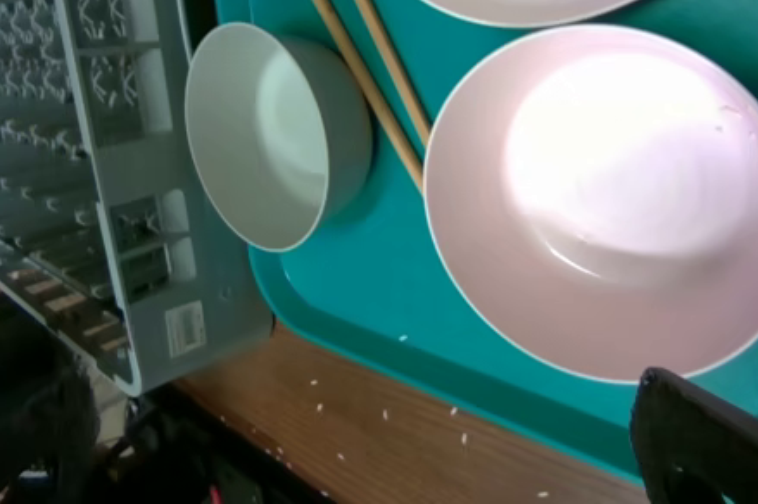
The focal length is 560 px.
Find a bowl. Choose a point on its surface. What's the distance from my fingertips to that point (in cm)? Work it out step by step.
Where the fingertips would meet: at (360, 396), depth ≈ 9.5 cm
Bowl: at (617, 202), depth ≈ 21.5 cm
Forward = object depth - fingertip depth = 21.5 - 9.5 = 12.0 cm
Right of the fingertips ≈ 9.9 cm
Down from the fingertips ≈ -3.0 cm
Straight-line distance = √(forward² + right² + down²) = √(12.0² + 9.9² + (-3.0)²) = 15.8 cm
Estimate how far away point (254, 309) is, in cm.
39.5
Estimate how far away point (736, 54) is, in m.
0.180
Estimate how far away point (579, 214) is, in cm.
22.7
